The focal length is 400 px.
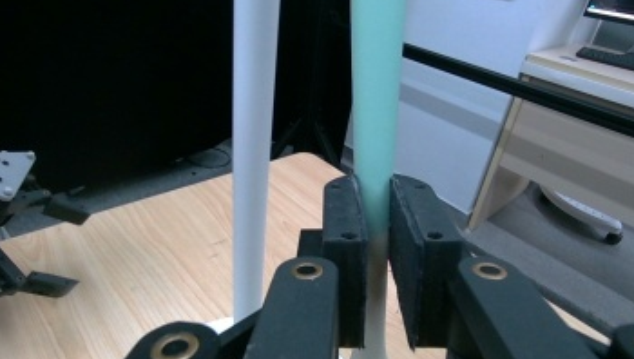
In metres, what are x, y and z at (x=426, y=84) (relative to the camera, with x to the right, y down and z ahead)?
(0.448, -0.387, 1.581)

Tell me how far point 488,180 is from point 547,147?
260mm

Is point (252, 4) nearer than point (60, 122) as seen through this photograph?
Yes

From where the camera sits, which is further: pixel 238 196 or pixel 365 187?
pixel 238 196

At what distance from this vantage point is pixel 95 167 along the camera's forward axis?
1540mm

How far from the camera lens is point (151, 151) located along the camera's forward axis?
1.660 meters

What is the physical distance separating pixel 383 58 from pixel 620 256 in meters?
1.954

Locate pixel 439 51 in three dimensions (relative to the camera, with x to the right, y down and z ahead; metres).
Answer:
(0.470, -0.489, 1.482)

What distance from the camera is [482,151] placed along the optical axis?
1.475 meters

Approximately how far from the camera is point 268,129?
19.2 cm

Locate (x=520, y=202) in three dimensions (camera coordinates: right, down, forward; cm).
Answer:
(98.7, 11.0, 184.3)

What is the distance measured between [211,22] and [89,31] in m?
0.432

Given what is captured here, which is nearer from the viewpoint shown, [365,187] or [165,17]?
[365,187]

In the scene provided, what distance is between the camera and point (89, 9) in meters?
1.281

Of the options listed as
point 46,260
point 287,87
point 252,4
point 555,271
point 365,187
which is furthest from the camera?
point 287,87

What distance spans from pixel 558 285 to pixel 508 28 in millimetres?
926

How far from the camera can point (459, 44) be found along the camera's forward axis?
1.417 meters

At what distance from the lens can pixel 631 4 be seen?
1307mm

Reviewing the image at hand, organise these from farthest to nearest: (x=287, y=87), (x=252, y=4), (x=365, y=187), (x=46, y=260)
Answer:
(x=287, y=87)
(x=46, y=260)
(x=252, y=4)
(x=365, y=187)

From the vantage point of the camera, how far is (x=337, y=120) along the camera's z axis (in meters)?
1.700

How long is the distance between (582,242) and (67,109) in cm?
205.7

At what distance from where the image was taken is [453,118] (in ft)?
5.017

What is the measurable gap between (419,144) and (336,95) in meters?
0.416
